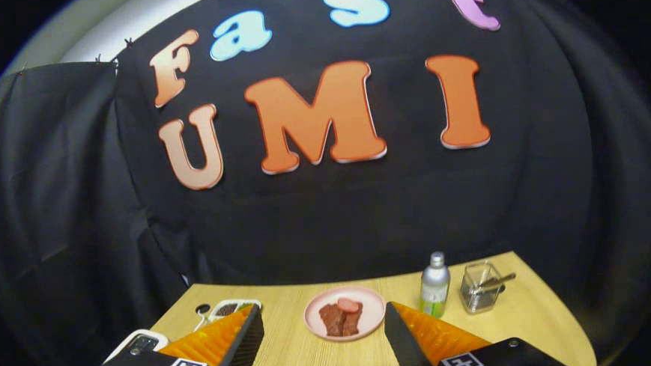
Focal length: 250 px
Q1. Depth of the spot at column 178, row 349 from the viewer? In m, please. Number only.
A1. 0.071

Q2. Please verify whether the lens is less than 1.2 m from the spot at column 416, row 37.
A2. Yes

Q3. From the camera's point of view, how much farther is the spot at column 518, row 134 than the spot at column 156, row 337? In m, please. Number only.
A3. 0.249

